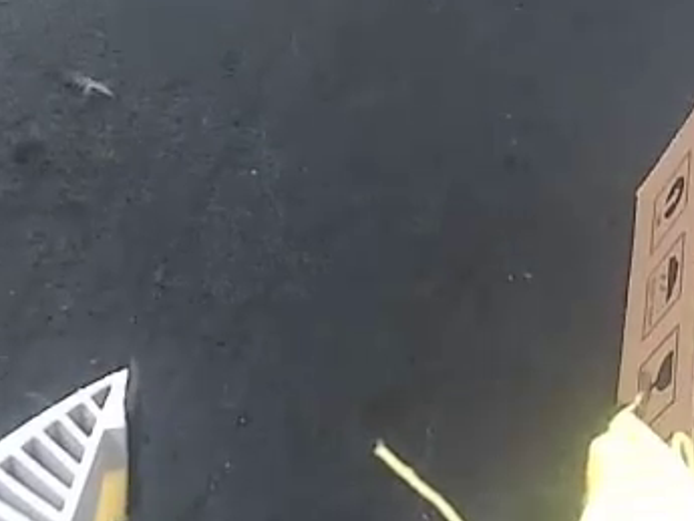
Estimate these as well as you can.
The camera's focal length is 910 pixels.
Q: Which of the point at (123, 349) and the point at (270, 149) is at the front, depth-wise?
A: the point at (123, 349)
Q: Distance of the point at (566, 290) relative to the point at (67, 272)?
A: 14.5 centimetres
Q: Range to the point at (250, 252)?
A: 26.5 centimetres
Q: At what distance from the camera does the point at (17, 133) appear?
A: 27.2 centimetres
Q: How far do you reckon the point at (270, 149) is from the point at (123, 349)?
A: 8.3 centimetres
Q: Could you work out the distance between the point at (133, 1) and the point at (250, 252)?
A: 11.1 centimetres
